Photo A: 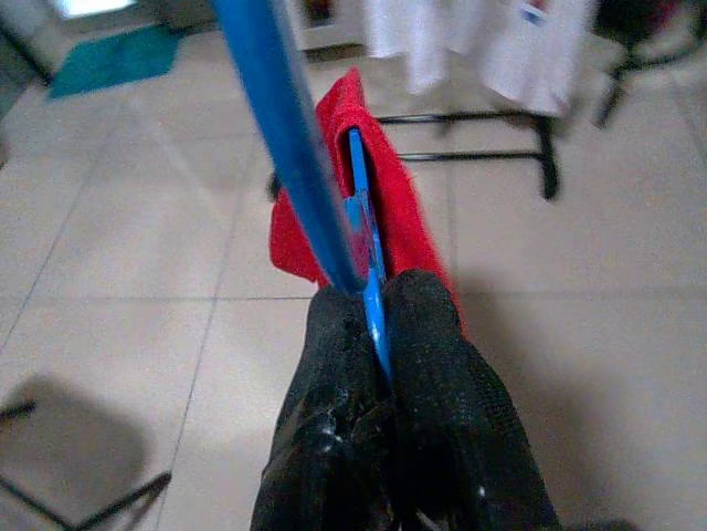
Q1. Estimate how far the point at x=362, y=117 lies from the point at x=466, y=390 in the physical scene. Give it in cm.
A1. 8.7 centimetres

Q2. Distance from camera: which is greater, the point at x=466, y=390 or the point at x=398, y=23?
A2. The point at x=398, y=23

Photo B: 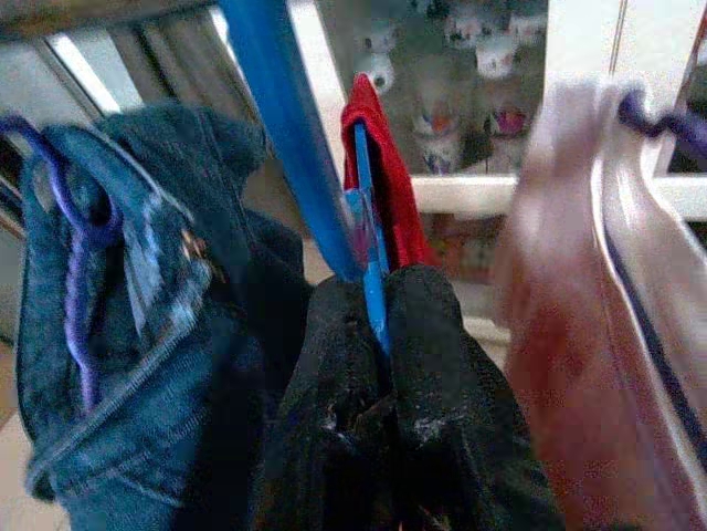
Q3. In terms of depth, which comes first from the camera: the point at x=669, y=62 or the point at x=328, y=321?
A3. The point at x=328, y=321

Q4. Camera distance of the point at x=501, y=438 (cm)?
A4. 5.7 centimetres

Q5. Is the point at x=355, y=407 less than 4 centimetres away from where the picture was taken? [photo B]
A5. Nope

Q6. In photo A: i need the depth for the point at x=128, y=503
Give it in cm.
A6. 78.9 centimetres

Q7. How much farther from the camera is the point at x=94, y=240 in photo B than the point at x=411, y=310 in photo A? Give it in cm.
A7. 11.4 centimetres

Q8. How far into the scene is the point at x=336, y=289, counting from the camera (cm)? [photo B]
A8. 8.3 centimetres

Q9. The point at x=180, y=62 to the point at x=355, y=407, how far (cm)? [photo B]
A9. 90.3 centimetres

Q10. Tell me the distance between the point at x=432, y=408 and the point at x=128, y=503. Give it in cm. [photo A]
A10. 93.0 centimetres

